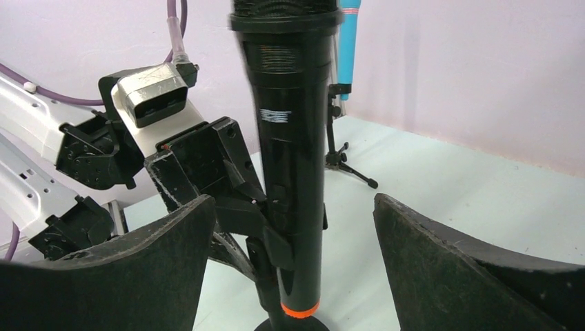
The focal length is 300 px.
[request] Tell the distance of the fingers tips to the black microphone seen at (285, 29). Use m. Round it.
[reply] roughly 0.08 m
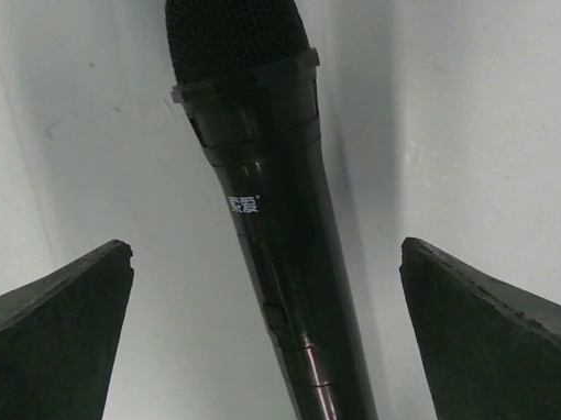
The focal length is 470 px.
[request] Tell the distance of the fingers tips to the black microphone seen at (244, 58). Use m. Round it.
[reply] roughly 0.06 m
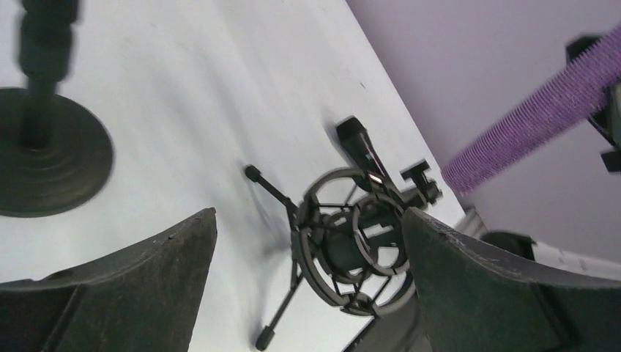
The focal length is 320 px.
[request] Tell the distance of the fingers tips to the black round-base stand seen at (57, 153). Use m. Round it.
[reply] roughly 0.23 m
